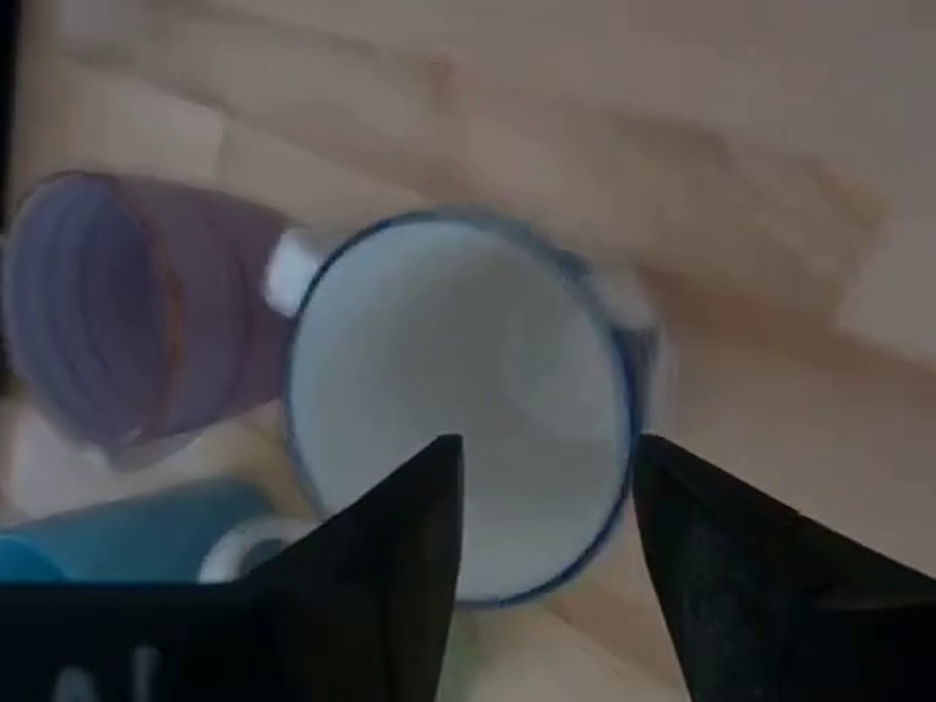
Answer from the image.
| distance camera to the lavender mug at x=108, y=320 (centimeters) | 21.0 |
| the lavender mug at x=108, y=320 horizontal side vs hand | left |
